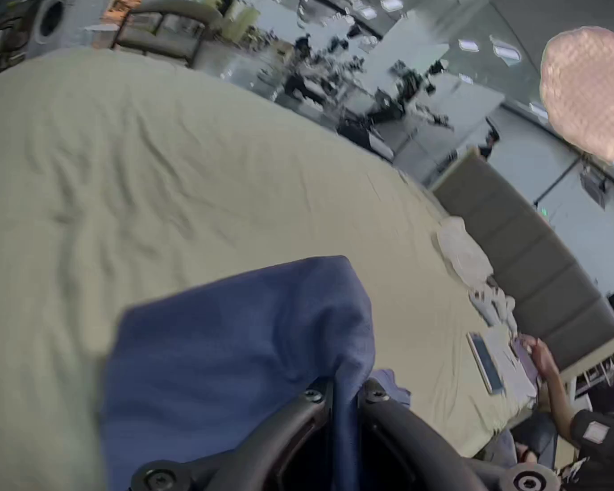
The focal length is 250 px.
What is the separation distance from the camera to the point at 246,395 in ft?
0.504

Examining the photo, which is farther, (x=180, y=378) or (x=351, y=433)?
(x=180, y=378)

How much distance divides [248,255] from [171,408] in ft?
0.655

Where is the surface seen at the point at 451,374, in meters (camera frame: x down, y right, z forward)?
(0.216, 0.237, 0.336)

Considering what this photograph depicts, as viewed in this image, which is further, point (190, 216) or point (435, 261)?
point (435, 261)

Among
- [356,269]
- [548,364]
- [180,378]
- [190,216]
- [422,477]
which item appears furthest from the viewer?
[548,364]

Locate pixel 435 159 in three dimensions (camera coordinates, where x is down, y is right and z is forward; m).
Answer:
(-1.107, 1.538, 2.748)

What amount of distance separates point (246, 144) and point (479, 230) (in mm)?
1017

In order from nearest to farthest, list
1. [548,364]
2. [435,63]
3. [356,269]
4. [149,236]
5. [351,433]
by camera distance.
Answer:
[351,433] → [149,236] → [356,269] → [548,364] → [435,63]

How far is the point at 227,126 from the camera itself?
1.758ft

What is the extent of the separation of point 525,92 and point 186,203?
9587 millimetres

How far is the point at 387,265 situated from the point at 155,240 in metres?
0.392

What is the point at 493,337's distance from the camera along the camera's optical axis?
1.687 feet

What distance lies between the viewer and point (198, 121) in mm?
486

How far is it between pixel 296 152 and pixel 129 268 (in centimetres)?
51.3

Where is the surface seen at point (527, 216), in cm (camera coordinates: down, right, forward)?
(-14.4, 88.8, 76.4)

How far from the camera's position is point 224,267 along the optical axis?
27.7cm

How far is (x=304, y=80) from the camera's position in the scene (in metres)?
3.439

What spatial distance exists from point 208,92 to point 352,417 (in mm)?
839

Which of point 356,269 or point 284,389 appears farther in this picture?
point 356,269

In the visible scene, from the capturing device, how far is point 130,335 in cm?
15.7

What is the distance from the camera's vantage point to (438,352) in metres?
0.363

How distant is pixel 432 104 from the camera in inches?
121.34
